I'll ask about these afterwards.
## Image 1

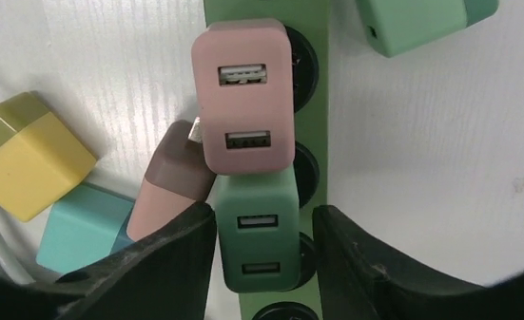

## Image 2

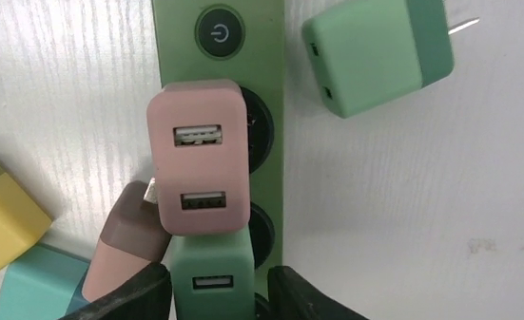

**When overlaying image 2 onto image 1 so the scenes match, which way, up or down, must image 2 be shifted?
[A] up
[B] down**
A

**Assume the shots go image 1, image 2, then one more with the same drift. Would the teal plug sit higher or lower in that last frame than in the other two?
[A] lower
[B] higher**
A

